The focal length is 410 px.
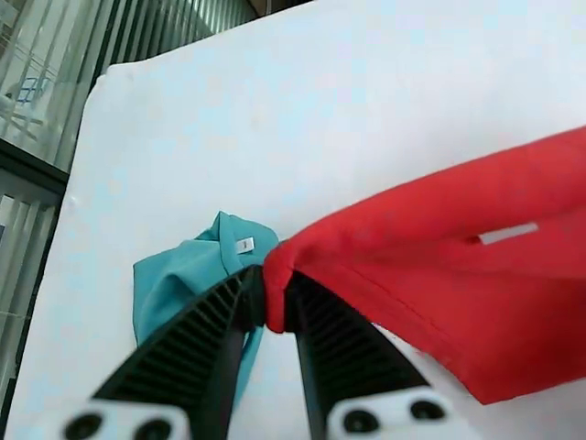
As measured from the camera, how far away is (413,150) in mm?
386

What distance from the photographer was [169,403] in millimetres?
81

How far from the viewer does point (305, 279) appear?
128 millimetres

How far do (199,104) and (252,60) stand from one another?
8.7 cm

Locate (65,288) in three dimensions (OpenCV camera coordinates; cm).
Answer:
(-27.0, 8.1, 49.5)

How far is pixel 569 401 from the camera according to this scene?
0.861 ft

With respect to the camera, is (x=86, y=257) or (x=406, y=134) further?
(x=86, y=257)

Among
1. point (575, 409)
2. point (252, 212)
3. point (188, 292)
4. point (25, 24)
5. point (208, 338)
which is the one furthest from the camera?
point (25, 24)

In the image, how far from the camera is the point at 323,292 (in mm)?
120

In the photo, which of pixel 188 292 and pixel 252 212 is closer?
pixel 188 292

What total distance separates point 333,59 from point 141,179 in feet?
0.899

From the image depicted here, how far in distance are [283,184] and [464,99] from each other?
7.50 inches

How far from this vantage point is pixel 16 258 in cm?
53.6

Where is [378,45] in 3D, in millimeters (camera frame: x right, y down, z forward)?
(93, -189, 450)

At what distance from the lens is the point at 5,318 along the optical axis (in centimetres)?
51.1

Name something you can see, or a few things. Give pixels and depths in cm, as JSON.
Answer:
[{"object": "crumpled teal shirt", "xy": [179, 285], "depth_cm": 34.6}]

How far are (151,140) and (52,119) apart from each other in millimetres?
188

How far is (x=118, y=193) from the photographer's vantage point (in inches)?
20.67
